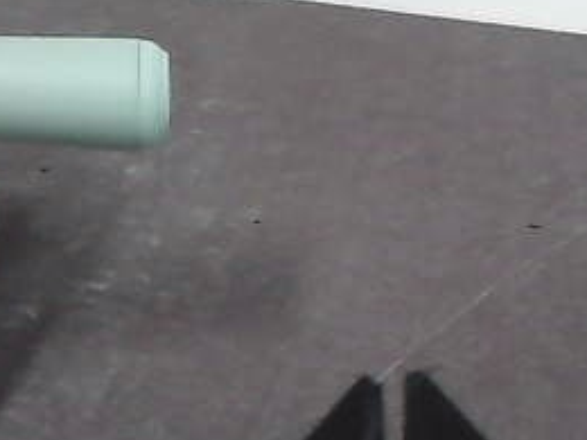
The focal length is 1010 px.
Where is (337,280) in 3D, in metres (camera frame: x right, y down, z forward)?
(0.018, 0.025, 0.422)

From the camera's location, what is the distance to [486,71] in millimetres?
646

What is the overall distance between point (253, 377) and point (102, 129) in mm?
117

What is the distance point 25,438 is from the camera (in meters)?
0.33

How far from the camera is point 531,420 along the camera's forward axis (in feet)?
1.16

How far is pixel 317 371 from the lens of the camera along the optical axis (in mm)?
369

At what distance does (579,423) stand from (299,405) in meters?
0.10

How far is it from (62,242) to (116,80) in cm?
16.0

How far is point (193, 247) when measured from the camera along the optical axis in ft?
1.43

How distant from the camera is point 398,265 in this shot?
436mm

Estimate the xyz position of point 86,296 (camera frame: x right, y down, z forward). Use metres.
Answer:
(-0.078, 0.029, 0.400)

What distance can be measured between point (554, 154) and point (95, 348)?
284 millimetres

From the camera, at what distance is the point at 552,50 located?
27.10 inches

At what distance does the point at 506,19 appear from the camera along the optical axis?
728 millimetres

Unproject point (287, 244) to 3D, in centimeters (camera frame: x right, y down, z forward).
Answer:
(-0.2, 1.1, 44.2)

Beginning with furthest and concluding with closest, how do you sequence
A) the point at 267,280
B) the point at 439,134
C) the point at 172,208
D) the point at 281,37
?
the point at 281,37 → the point at 439,134 → the point at 172,208 → the point at 267,280

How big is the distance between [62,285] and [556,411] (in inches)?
7.58

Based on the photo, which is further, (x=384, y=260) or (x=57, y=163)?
(x=57, y=163)

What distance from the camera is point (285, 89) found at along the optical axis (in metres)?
0.59

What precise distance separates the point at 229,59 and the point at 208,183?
160 mm

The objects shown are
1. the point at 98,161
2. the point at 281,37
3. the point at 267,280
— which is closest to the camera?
the point at 267,280

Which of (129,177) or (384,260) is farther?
(129,177)
